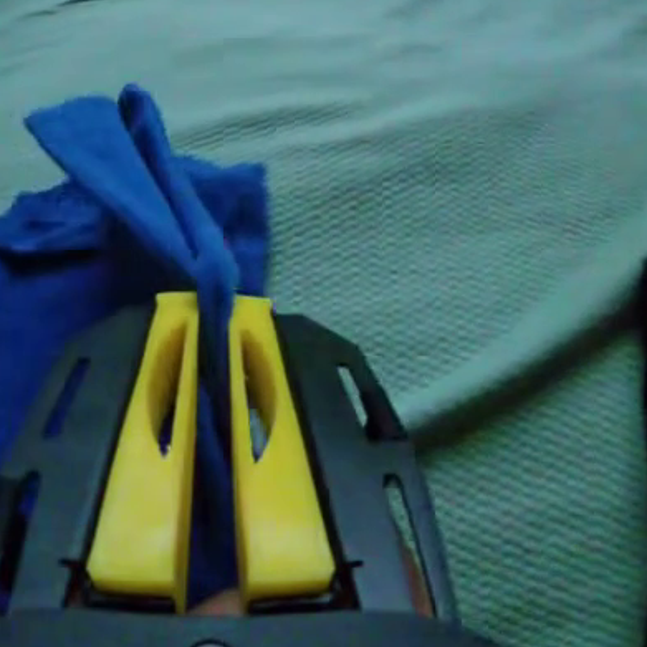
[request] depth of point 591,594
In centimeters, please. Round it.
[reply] approx. 24 cm
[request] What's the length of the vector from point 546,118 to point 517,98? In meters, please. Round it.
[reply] approx. 0.04 m
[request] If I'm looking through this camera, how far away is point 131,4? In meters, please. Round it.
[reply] approx. 0.54 m
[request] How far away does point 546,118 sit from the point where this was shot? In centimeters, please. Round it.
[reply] approx. 40 cm
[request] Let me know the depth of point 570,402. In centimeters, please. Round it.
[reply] approx. 29 cm
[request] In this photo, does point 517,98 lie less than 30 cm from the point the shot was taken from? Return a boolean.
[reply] false
